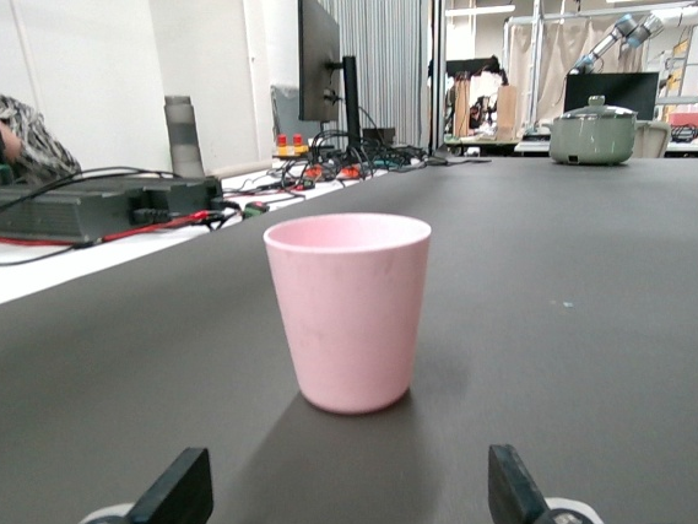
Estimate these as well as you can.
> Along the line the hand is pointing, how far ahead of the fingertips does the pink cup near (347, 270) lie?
30 millimetres
